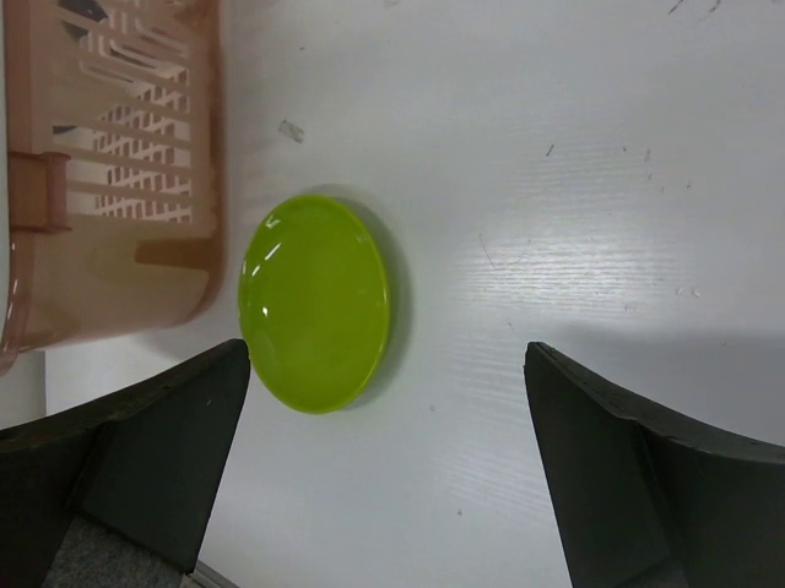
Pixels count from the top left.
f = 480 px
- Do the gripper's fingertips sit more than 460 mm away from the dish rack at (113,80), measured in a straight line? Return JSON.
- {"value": false}
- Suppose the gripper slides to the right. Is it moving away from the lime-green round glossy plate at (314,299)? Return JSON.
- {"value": true}
